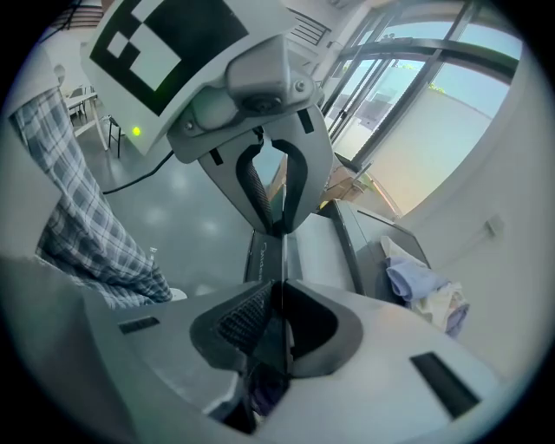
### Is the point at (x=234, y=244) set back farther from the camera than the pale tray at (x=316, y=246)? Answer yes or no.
Yes.

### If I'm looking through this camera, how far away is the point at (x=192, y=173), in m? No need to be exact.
About 1.24 m.

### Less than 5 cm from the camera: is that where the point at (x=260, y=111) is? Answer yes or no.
No.

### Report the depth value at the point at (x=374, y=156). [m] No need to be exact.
Close to 1.26 m.

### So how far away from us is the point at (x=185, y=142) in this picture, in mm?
94 mm from the camera.

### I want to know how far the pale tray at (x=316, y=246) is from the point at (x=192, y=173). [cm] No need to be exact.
Approximately 157 cm.

